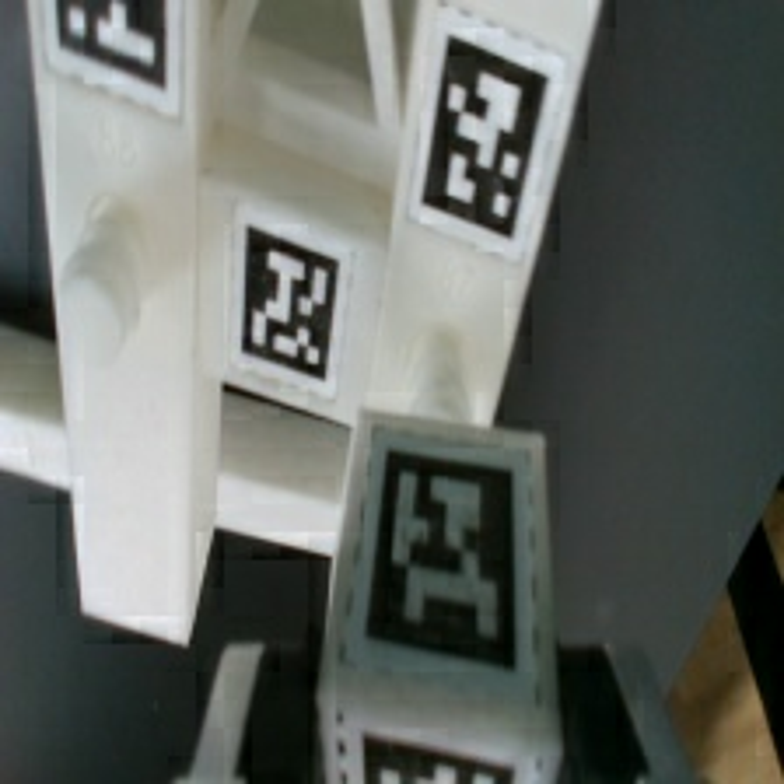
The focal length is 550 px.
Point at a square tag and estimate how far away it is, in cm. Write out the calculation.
Pixel: (131, 50)
Edge pixels: (50, 57), (180, 57)
Span in the image = 180 − 50 = 130 px
True span ≈ 2.5 cm
Distance from the camera = focal length × true span / span in the image = 550 × 2.5 / 130 = 10.6 cm
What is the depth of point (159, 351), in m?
0.13
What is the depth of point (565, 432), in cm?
26.8
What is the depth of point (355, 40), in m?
0.12
